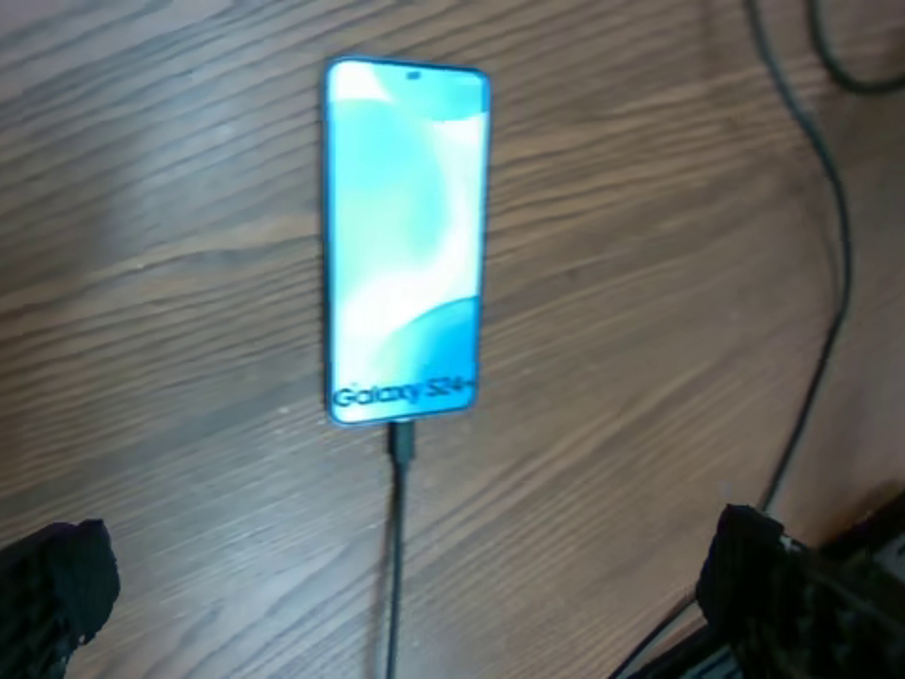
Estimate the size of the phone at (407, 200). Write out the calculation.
Actual size ~ 15.6 cm
Opposite edges: (407, 63), (407, 417)
Size in pixels = 417 - 63 = 354 px
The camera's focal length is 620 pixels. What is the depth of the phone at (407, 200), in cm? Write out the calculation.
Depth = focal length * actual size / size in pixels = 620 * 15.6 / 354 = 27.3 cm
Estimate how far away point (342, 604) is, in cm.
31.4
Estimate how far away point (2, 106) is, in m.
0.210
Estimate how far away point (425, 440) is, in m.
0.310
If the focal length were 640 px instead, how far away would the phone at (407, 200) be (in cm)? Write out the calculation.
Depth = focal length * actual size / size in pixels = 640 * 15.6 / 354 = 28.2 cm
